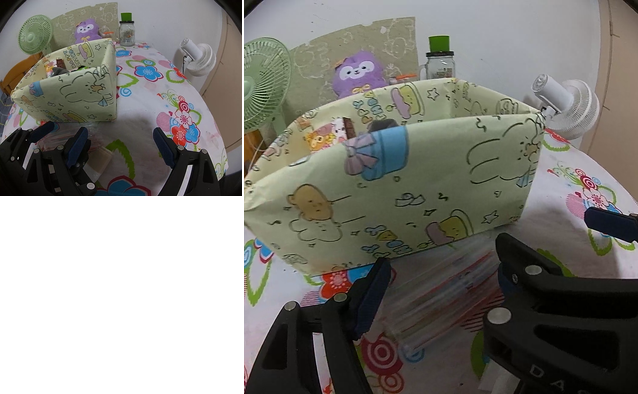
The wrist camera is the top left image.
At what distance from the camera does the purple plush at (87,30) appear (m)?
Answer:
0.338 m
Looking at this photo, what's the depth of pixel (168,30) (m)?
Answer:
0.431 m
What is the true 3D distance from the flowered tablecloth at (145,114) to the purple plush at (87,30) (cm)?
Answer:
47.2 cm
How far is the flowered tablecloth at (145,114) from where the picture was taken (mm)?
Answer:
158 mm
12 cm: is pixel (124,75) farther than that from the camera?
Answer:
yes
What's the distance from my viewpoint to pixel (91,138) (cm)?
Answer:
13.5 cm
